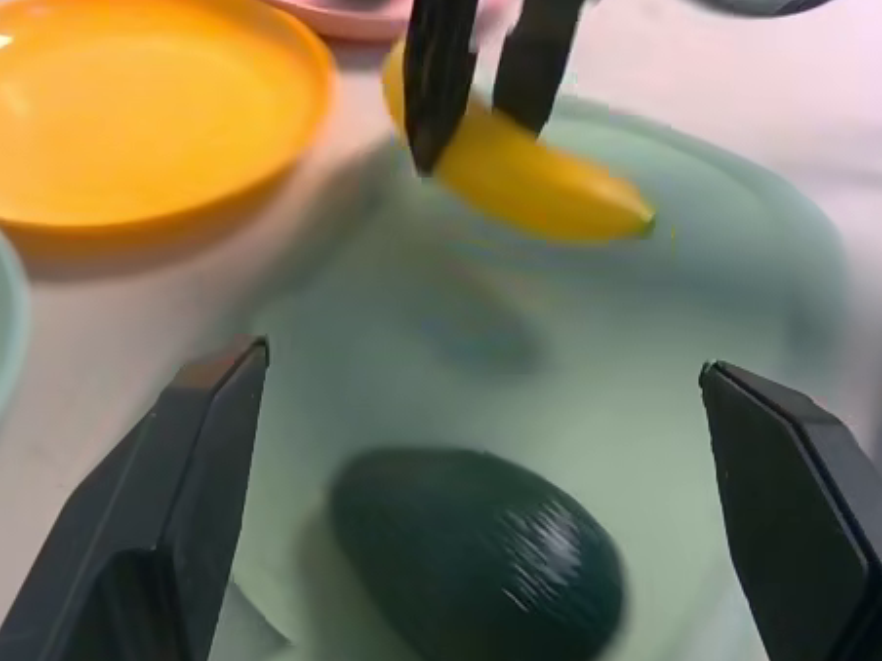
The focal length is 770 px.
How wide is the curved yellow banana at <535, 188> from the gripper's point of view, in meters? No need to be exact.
Approx. 0.03 m.
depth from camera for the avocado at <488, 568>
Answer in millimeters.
Approx. 177 mm.
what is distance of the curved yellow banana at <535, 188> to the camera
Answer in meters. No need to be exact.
Approx. 0.29 m.
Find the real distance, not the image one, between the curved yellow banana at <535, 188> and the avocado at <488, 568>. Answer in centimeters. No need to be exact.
Approx. 16 cm.
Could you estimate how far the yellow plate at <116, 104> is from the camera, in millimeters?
Approx. 377 mm.
